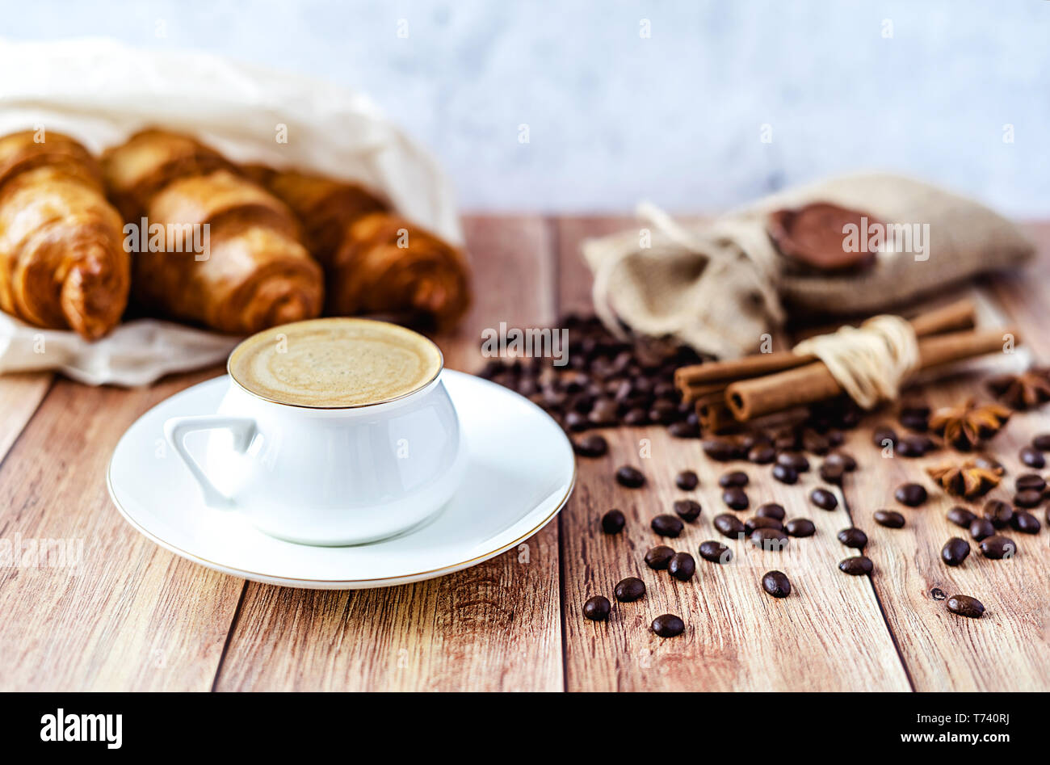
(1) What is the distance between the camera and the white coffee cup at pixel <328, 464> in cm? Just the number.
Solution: 43.9
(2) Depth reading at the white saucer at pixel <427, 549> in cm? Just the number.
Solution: 44.5
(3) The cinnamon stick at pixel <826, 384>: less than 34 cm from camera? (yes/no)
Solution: No.
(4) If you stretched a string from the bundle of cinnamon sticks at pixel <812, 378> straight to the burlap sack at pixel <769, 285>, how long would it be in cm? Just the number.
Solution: 7.4
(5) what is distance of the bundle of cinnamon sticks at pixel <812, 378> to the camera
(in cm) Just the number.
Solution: 56.2
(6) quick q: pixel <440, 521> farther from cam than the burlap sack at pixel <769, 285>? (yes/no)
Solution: No.
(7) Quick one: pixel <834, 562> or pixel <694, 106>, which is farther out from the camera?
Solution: pixel <694, 106>
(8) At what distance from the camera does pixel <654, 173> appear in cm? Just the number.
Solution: 80.0
